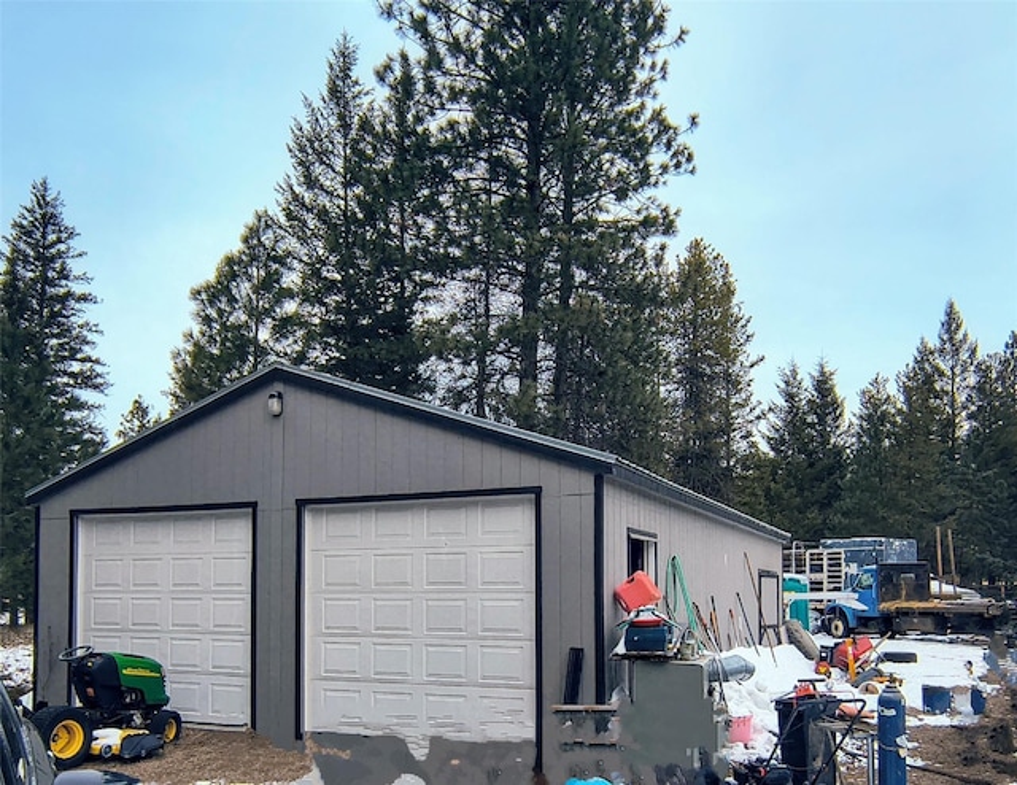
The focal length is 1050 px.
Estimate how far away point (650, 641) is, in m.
8.828
